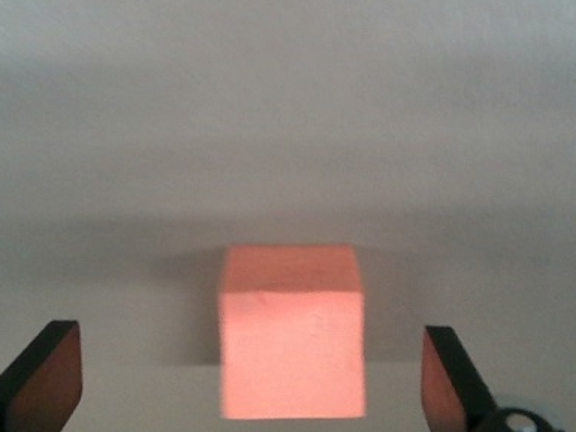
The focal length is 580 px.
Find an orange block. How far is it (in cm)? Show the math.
Location: (293, 332)
Edge pixels: (290, 246), (293, 418)
Apparent size = √((293 − 290)² + (418 − 246)²) = 172 px
Actual size ≈ 7.6 cm
Distance from the camera = focal length × actual size ÷ apparent size = 580 × 7.6 ÷ 172 = 25.6 cm
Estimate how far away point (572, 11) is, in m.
0.272
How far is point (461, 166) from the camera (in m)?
0.286
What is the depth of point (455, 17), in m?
0.273
